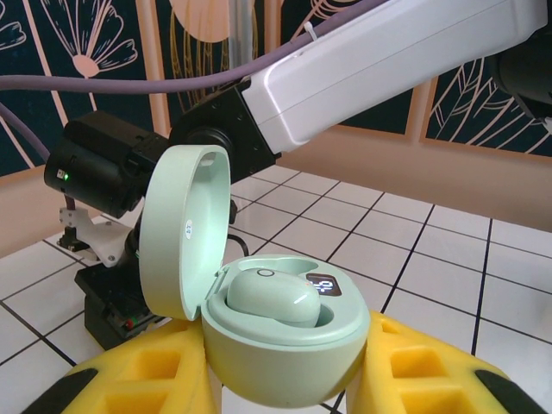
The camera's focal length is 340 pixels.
Taking 30 centimeters as the threshold, is the spot at (x=361, y=53) beyond it from the camera?

nope

Which is nearer to us in this shot, the spot at (x=349, y=124) or the mint charging case at pixel (x=289, y=332)?

the mint charging case at pixel (x=289, y=332)

Distance, the spot at (x=133, y=376) to the mint charging case at pixel (x=289, y=332), in cm? A rough figure will do.

3 centimeters

Which one is more distant from the lens: the spot at (x=430, y=153) or the spot at (x=228, y=115)?

the spot at (x=430, y=153)

Find the difference in distance from the camera, the spot at (x=550, y=289) versus the spot at (x=133, y=376). Report lengths in cm. A rough figure will do.

39 centimeters

What's the distance to the spot at (x=502, y=191) from the camera position, in cm? A rough figure will do.

66 centimeters

how far away is the spot at (x=349, y=124) from the spot at (x=228, y=115)
Report lengths in cm. A rough figure will do.

60 centimeters

